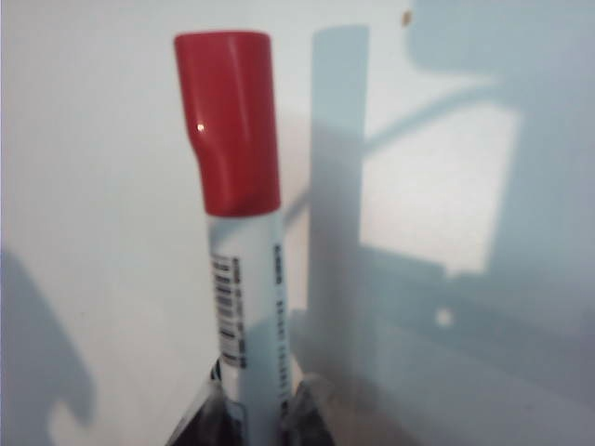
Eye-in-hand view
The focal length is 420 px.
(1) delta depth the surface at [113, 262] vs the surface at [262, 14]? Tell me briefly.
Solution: The range offset of the surface at [113, 262] beyond the surface at [262, 14] is 4.8cm.
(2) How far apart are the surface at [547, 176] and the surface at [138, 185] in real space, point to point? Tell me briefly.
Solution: Measured point to point, the surface at [547, 176] and the surface at [138, 185] are 12.3cm apart.
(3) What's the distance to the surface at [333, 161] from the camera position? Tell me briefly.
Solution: Seen from the camera, the surface at [333, 161] lies at a depth of 10.9cm.
